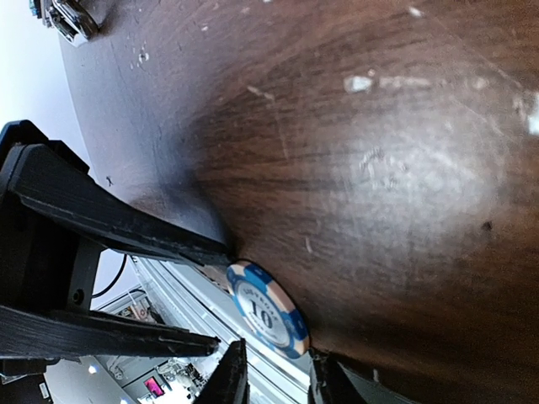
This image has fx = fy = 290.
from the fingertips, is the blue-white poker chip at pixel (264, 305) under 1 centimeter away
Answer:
No.
